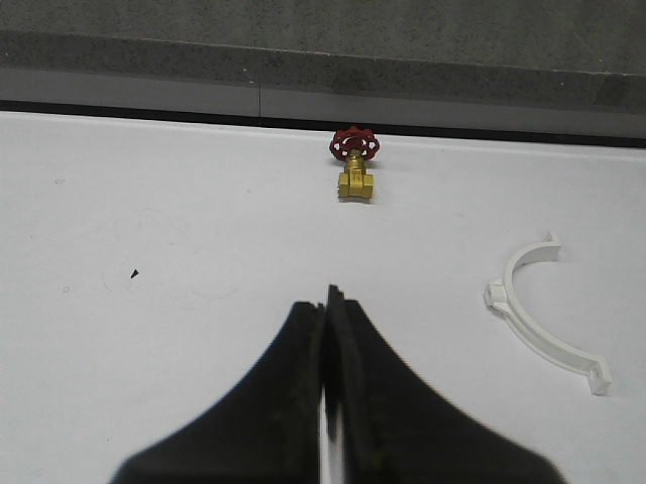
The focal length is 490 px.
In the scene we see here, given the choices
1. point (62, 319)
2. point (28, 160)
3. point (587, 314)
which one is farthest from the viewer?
point (28, 160)

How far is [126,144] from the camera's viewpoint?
535 millimetres

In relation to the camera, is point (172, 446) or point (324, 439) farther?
point (324, 439)

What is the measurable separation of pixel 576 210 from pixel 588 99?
0.132 meters

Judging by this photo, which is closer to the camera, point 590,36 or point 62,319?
point 62,319

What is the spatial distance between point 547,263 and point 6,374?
43.8cm

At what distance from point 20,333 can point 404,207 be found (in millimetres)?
342

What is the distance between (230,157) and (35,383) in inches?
11.05

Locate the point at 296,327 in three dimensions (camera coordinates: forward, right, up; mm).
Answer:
(110, -6, -24)

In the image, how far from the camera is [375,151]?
20.61 inches

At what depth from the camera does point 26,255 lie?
0.416 m

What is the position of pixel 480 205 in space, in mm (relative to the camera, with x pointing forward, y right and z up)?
(504, 160, 15)

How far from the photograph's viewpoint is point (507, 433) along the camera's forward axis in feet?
1.095

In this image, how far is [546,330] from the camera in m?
0.398

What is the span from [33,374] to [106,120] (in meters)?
0.316

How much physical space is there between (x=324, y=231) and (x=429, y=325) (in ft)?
0.427

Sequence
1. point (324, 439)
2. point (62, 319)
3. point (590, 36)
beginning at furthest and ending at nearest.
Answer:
point (590, 36), point (62, 319), point (324, 439)

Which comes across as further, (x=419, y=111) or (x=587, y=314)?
(x=419, y=111)

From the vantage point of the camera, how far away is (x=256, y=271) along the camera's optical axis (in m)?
0.421

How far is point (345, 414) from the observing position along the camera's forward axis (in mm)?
79

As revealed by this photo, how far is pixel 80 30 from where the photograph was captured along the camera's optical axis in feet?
1.667

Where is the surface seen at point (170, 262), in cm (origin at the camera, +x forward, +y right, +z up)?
(42.1, -13.1, -3.7)

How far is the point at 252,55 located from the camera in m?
0.516
